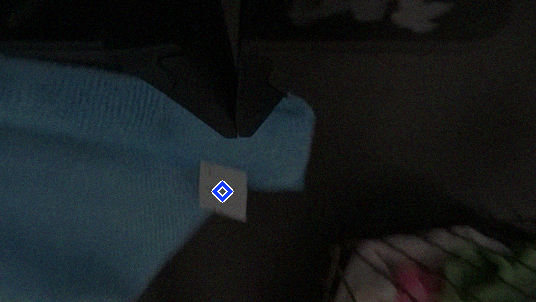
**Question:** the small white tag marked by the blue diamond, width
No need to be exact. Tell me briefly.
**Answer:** I'd say 2 cm.

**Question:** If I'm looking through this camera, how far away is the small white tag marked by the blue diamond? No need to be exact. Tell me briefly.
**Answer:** I'd estimate 15 cm.

